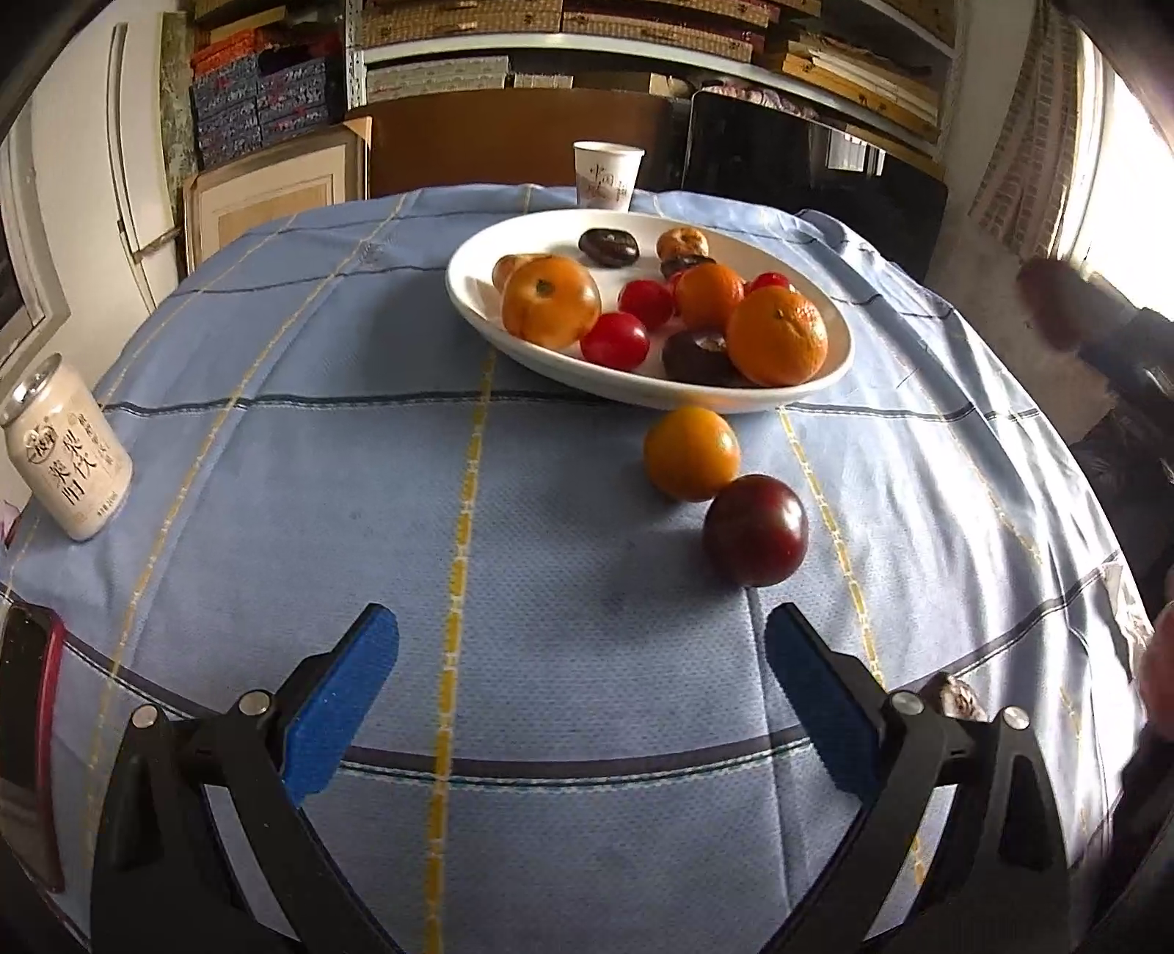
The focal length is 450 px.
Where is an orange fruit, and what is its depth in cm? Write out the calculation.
Pixel: (690, 448)
Edges: (654, 484), (727, 424)
Size in the image = sqrt((727 - 654)**2 + (484 - 424)**2) = 94 px
Physical size ~ 3.7 cm
Distance from the camera = focal length * physical size / size in the image = 450 * 3.7 / 94 = 17.7 cm
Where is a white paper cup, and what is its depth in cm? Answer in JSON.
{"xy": [605, 166], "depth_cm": 36.6}
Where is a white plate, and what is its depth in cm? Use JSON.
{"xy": [556, 233], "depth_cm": 31.7}
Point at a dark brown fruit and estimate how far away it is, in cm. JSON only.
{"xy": [756, 525], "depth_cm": 14.2}
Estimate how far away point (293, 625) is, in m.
0.135
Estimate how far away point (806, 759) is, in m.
0.117
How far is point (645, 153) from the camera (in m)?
1.002
